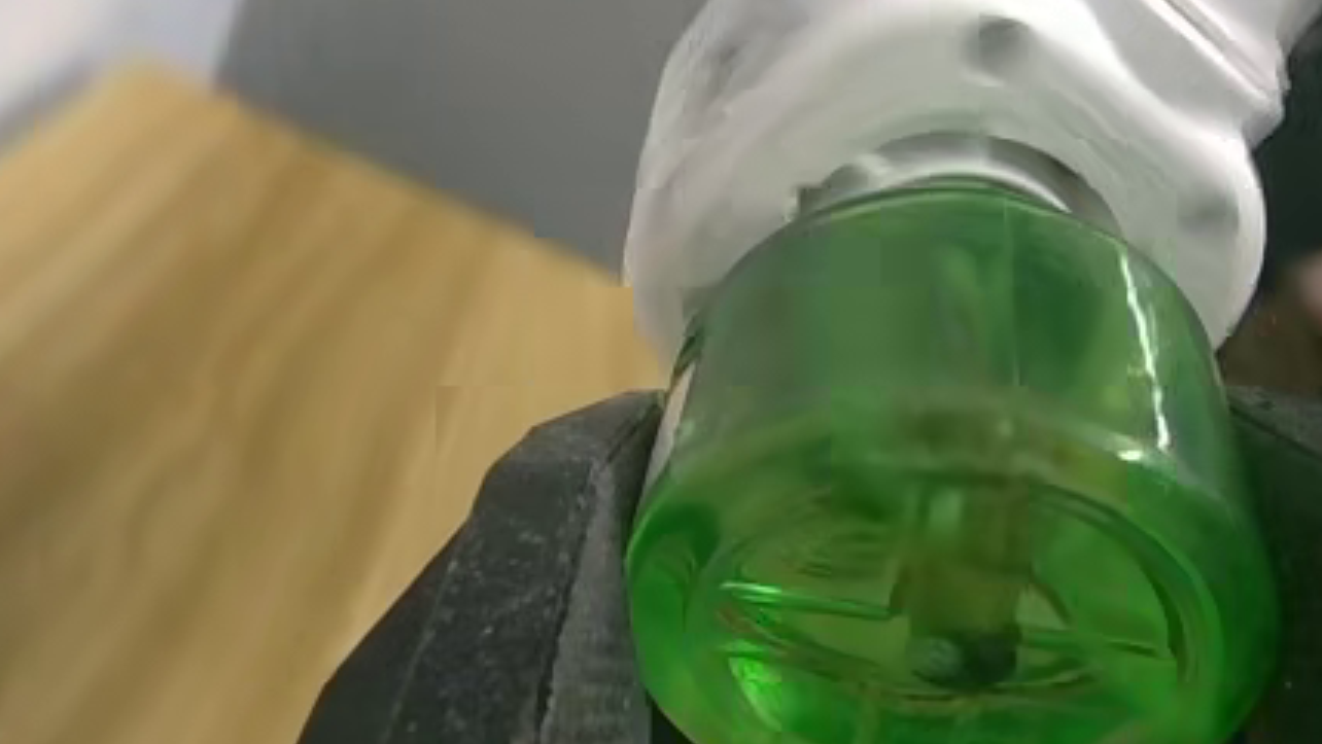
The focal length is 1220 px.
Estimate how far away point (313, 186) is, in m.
0.56
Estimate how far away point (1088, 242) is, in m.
0.09
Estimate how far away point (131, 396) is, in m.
0.41
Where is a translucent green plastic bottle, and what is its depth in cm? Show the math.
Location: (949, 575)
Opposite edges: (633, 592), (1230, 443)
Size in pixels = sqrt((1230 - 633)^2 + (592 - 443)^2) = 615 px
Physical size: about 4.0 cm
Depth = focal length * physical size / size in pixels = 1220 * 4.0 / 615 = 7.9 cm
